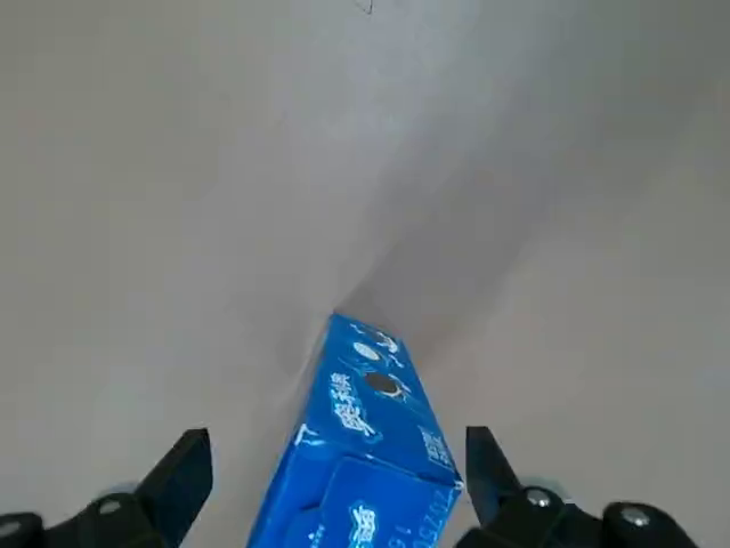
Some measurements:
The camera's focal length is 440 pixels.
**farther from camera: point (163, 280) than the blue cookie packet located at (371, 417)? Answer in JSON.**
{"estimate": true}

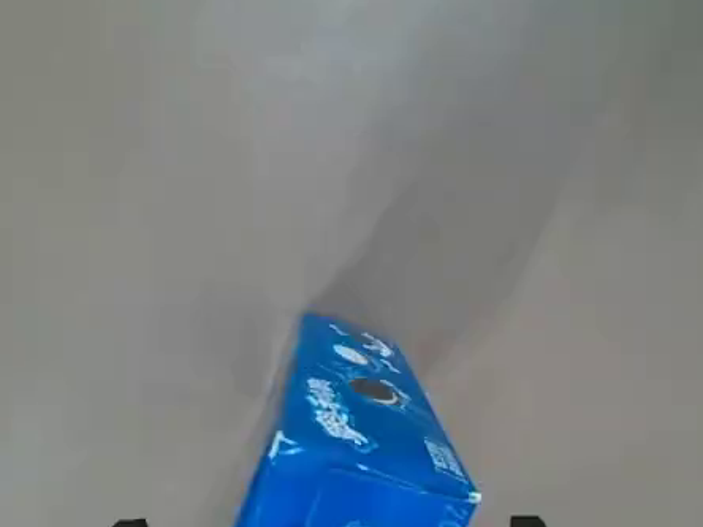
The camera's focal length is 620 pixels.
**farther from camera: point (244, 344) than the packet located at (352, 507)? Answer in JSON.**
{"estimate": true}

